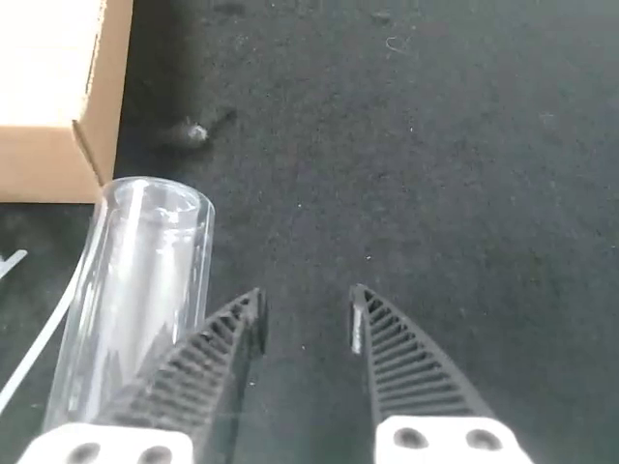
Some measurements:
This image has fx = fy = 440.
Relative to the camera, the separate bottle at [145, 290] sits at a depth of 6.5 in.
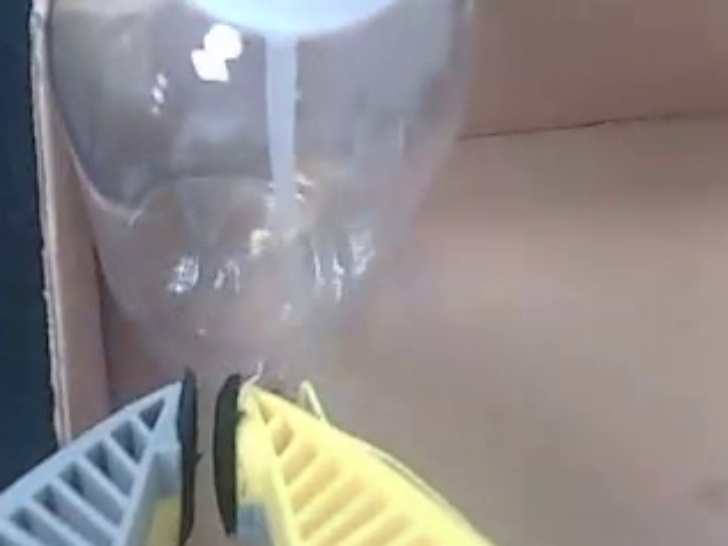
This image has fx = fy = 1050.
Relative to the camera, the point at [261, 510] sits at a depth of 4.4 in.
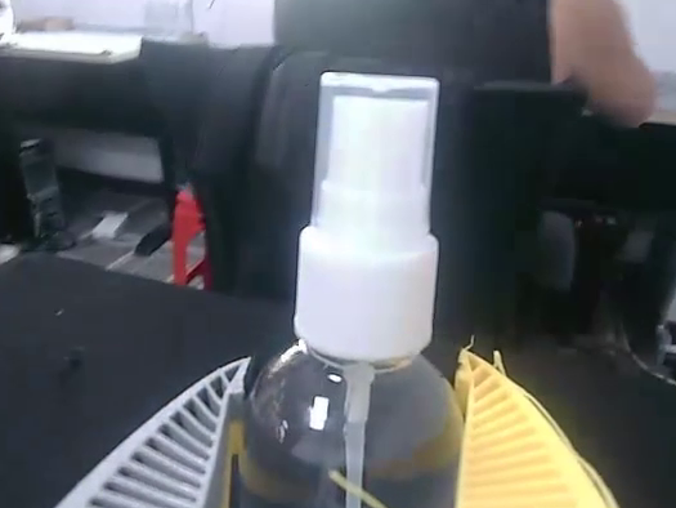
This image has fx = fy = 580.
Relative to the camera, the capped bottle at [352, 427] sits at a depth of 4.2 in.
